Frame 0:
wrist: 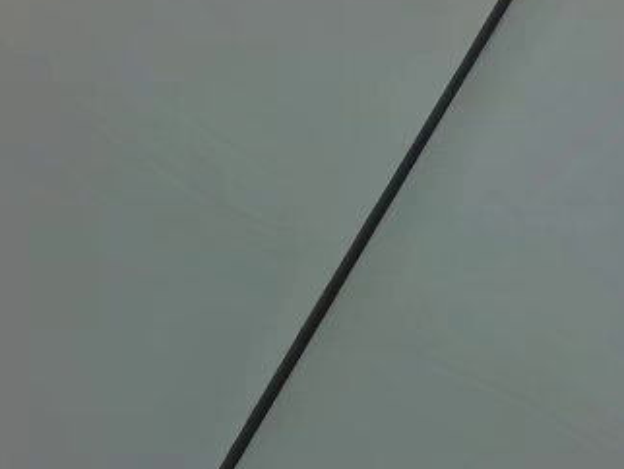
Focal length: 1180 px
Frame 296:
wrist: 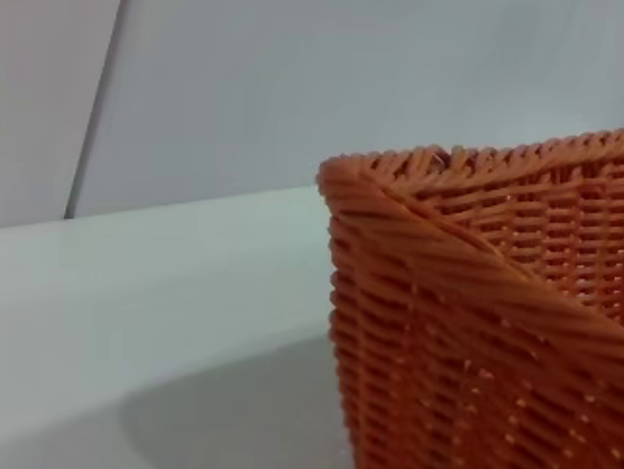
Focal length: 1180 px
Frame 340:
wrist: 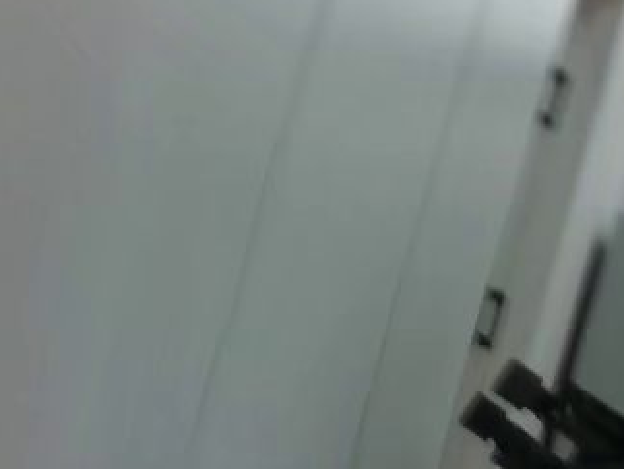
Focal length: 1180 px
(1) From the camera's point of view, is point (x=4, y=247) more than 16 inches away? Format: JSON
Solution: {"answer": false}
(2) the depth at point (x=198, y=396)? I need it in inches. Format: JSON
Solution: {"answer_in": 18.2}
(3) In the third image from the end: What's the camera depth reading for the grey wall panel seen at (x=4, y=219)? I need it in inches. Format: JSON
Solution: {"answer_in": 13.3}
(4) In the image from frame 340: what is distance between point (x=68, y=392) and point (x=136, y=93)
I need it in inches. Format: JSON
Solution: {"answer_in": 3.7}
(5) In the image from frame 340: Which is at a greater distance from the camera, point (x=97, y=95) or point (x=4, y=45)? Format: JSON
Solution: {"answer": "point (x=97, y=95)"}
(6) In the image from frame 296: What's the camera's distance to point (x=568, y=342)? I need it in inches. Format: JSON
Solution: {"answer_in": 10.1}
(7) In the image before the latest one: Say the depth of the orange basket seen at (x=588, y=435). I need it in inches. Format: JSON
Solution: {"answer_in": 10.4}
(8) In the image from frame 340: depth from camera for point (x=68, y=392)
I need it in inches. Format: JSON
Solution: {"answer_in": 14.2}
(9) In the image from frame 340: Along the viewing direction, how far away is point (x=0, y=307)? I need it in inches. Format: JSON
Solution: {"answer_in": 12.3}
